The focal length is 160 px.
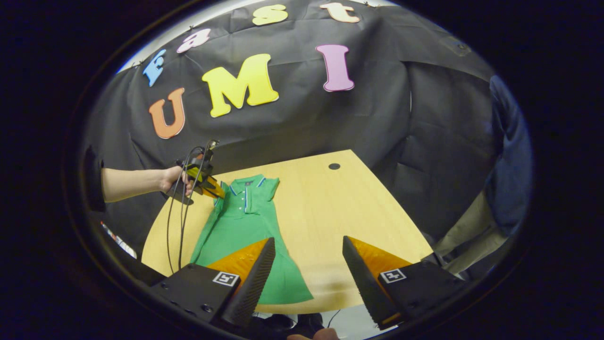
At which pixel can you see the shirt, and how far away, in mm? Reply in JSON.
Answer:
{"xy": [236, 229], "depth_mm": 435}

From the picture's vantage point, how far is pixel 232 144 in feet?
2.281

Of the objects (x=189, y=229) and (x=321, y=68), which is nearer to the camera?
(x=189, y=229)

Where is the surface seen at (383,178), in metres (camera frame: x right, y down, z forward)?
(0.540, 0.029, 0.915)

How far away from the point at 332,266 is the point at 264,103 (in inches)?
28.60

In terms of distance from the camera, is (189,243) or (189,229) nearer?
(189,243)

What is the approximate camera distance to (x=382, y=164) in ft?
2.762

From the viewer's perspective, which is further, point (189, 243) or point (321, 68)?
point (321, 68)

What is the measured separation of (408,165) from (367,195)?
524 mm

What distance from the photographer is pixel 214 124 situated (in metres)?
0.617

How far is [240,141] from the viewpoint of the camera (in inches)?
27.30

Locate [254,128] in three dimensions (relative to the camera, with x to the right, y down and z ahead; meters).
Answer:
(-0.231, -0.248, 0.664)

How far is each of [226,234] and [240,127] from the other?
536 mm

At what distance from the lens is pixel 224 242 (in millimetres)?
384

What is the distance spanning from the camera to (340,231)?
387 mm

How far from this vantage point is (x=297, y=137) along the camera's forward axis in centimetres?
72.6

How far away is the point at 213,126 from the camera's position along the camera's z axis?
62.2 cm

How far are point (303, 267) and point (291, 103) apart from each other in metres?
0.697
